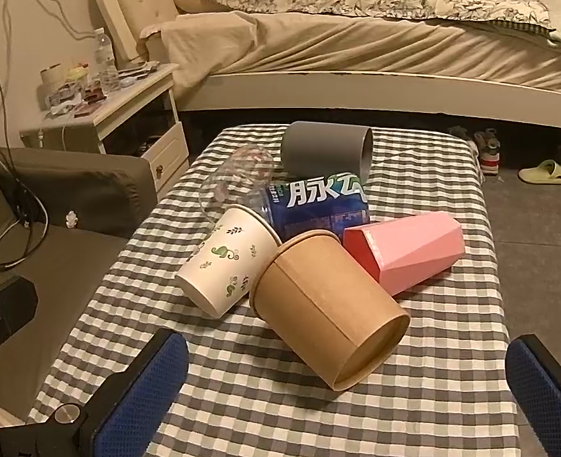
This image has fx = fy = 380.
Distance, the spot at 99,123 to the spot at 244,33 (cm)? 62.1
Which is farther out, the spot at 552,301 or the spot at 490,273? spot at 552,301
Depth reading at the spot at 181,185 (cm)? 50.5
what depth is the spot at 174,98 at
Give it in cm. 138.8
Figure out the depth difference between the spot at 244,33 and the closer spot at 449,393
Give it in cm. 101.3
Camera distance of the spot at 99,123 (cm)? 97.0
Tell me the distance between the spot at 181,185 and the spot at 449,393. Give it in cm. 40.8
